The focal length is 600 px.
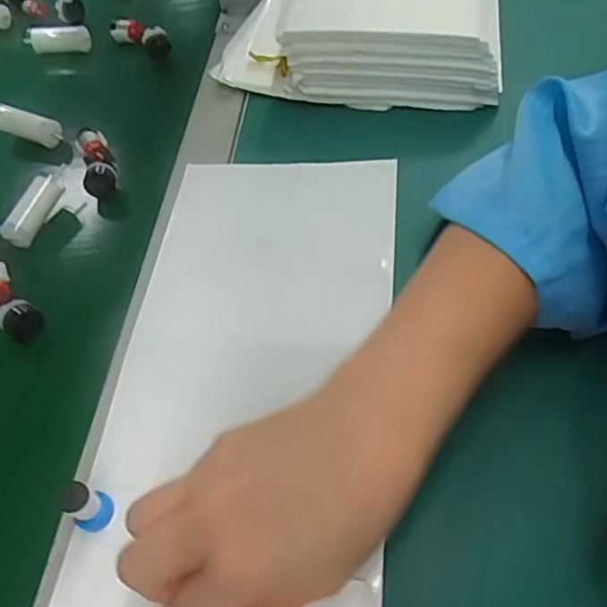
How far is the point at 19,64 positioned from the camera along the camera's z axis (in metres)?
0.59

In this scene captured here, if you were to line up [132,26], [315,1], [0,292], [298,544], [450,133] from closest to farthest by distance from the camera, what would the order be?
[298,544], [0,292], [450,133], [132,26], [315,1]

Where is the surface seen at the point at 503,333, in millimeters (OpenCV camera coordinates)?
(87, 13, 260)

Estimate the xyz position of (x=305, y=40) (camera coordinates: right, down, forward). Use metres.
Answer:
(0.002, -0.186, 0.429)

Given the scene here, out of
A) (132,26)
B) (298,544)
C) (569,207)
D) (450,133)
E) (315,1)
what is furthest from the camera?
(315,1)

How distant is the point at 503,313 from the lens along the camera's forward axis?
26.2 centimetres

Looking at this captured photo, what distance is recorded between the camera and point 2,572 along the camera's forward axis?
0.49m

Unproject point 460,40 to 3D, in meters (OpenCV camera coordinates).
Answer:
(0.107, -0.178, 0.411)

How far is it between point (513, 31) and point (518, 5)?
0.02 meters

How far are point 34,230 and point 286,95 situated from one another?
0.677 ft

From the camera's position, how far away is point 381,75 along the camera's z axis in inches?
17.13

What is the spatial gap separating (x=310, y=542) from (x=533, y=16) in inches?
19.21

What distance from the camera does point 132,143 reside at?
0.58 m

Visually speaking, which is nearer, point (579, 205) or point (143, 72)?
point (579, 205)

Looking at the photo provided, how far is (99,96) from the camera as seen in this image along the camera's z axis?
0.57 metres

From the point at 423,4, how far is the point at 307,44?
39.3 cm

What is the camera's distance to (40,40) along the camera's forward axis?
0.53 meters

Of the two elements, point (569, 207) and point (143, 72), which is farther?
point (143, 72)

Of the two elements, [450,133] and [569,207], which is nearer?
[569,207]

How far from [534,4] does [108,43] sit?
0.37 metres

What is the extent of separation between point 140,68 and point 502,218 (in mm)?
406

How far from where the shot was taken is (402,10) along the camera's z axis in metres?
0.77

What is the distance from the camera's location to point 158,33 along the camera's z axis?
513 millimetres
